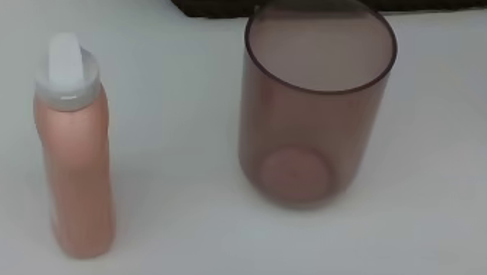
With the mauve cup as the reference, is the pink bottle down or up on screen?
Down
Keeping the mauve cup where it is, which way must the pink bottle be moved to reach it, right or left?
Right
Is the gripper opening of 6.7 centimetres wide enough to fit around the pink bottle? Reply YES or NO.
YES
